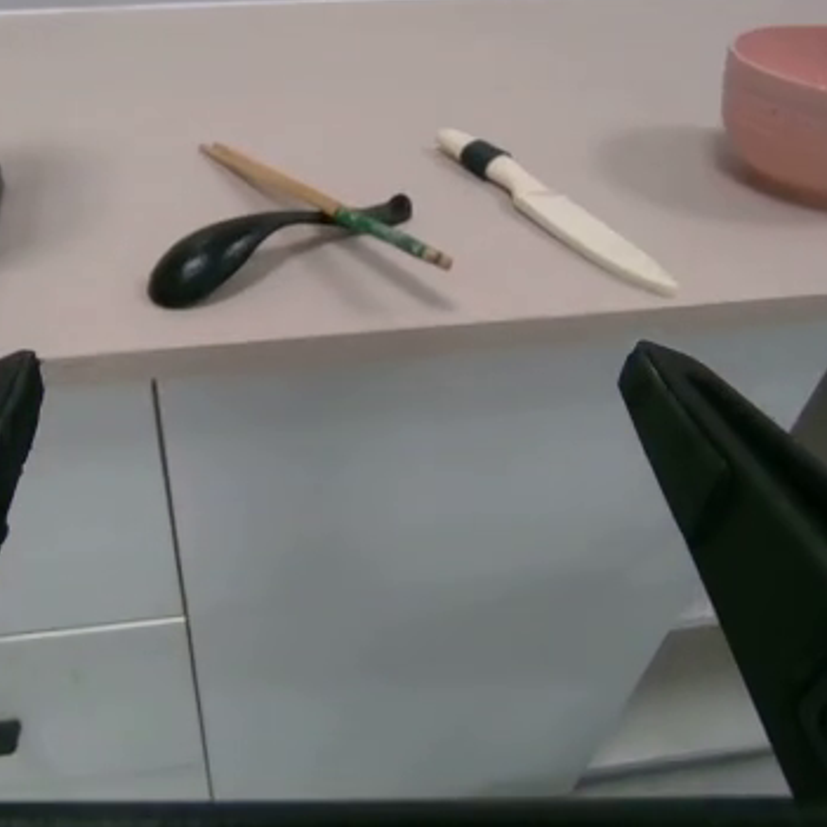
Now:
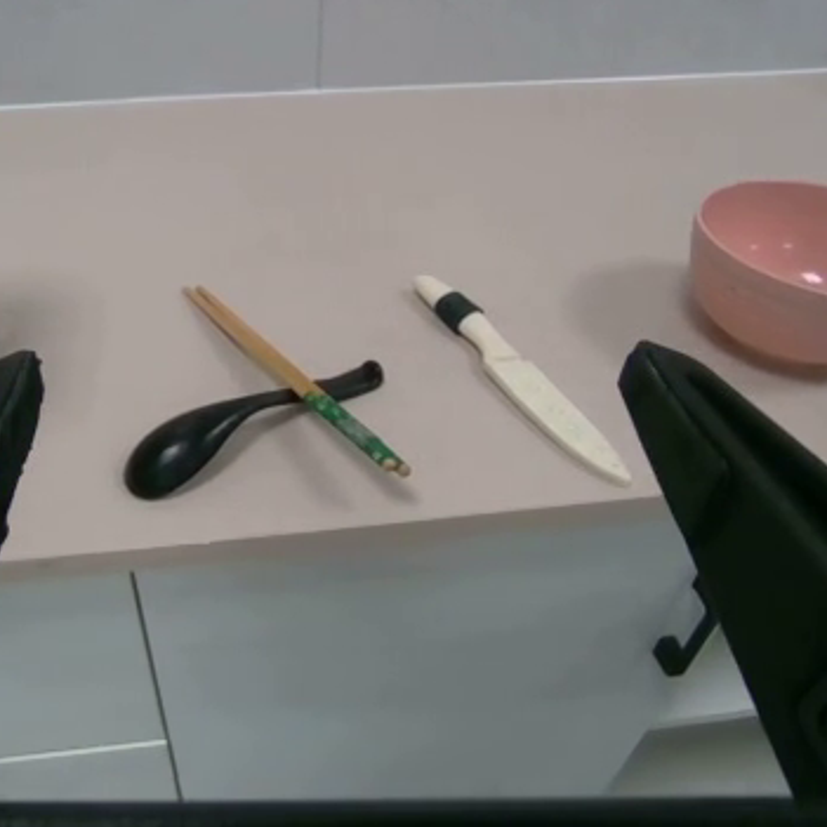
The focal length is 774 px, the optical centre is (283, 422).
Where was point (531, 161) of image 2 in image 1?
[547, 50]
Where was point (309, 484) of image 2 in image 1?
[341, 295]
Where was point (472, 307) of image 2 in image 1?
[499, 151]
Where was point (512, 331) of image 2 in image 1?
[541, 174]
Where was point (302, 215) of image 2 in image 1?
[318, 91]
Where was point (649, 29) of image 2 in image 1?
out of view
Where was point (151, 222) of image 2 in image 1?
[163, 97]
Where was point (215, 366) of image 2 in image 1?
[236, 202]
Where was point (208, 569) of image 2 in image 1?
[236, 382]
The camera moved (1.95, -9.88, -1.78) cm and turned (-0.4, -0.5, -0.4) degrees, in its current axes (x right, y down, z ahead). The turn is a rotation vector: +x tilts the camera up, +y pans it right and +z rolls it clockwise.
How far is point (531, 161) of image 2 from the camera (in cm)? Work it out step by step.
Same point in image 1: (547, 50)
Lens distortion: small
Corrected for the turn = (547, 50) rotated by (0.4, 0.5, 0.4) degrees = (558, 44)
Disparity in y = 44 − 161 = -117 px
Pixels from centre = 44 − 422 = -378 px
Depth = (focal length × move down − pixels from centre × move ahead) / disparity = (774 × (-9.88) − (-378) × (-1.78)) / (-117) = (-7647.12 − 672.84) / (-117) = -8319.96 / (-117) = 71.1 cm
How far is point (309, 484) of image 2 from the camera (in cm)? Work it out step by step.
Same point in image 1: (341, 295)
Lens distortion: small
Corrected for the turn = (341, 295) rotated by (0.4, 0.5, 0.4) degrees = (349, 290)
Disparity in y = 290 − 484 = -194 px
Pixels from centre = 290 − 422 = -132 px
Depth = (focal length × move down − pixels from centre × move ahead) / disparity = (774 × (-9.88) − (-132) × (-1.78)) / (-194) = (-7647.12 − 234.96) / (-194) = -7882.08 / (-194) = 40.6 cm
